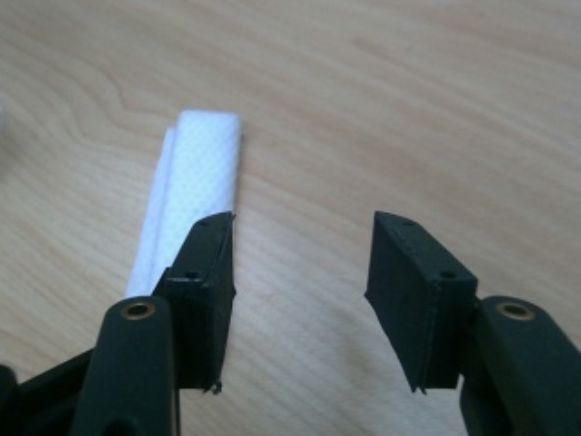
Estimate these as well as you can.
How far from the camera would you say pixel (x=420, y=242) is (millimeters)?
Looks like 86 millimeters.
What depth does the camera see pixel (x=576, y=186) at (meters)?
About 0.165 meters from the camera.
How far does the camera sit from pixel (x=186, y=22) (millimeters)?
Its depth is about 226 millimeters.
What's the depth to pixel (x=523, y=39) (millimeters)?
Depth: 209 millimeters.
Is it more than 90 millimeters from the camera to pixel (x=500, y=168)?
Yes.
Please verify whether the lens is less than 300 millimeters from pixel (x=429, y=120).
Yes.
